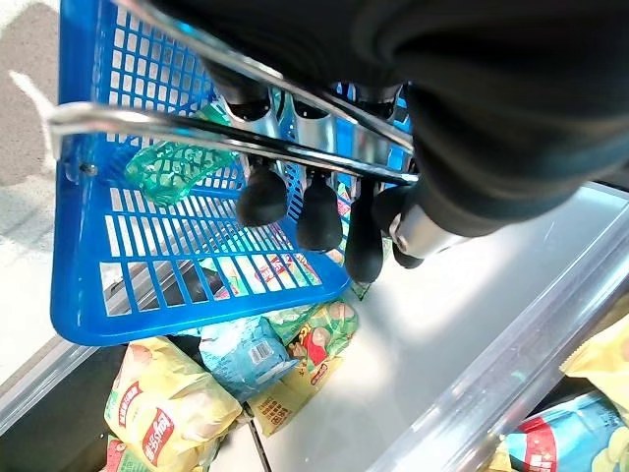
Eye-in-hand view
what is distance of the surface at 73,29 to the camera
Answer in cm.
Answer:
About 21.6 centimetres.
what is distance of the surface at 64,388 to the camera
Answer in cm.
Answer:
About 51.8 centimetres.
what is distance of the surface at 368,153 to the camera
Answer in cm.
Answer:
About 12.8 centimetres.
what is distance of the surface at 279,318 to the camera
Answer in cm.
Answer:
About 55.6 centimetres.
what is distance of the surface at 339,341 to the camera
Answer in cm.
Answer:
About 57.1 centimetres.
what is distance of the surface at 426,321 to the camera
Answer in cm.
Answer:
About 56.5 centimetres.
